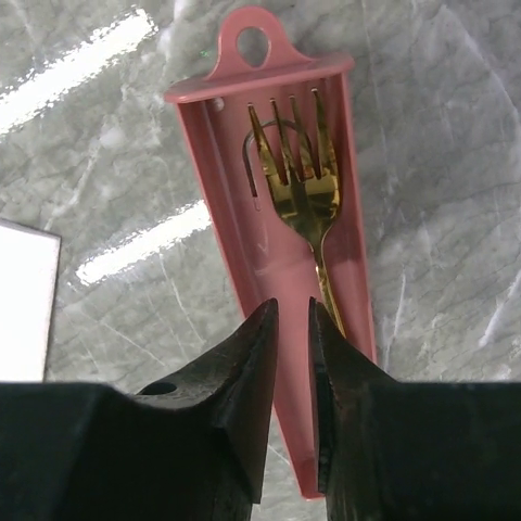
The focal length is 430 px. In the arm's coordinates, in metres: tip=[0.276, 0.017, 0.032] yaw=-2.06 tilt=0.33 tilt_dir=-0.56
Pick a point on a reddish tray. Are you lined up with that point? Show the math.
Reddish tray: at (270, 263)
Going straight down, the gripper lands at: (292, 276)
Offset right in the image ≈ -0.009 m
Offset up in the image ≈ 0.006 m
Image right, in the arm's axes = (cos(yaw), sin(yaw)) = (cos(-2.06), sin(-2.06)) = (-0.470, -0.883)
Image up, in the arm's axes = (-sin(yaw), cos(yaw)) = (0.883, -0.470)
Move = offset right × image right + offset up × image up = -0.009 × (-0.470, -0.883) + 0.006 × (0.883, -0.470) = (0.010, 0.005) m
Goal = tip + move = (0.276, 0.017) + (0.010, 0.005) = (0.286, 0.022) m
Distance to move = √(0.010² + 0.005²) = 0.011 m
Lined up (within 0.02 m)? 0.011 < 0.02, so yes
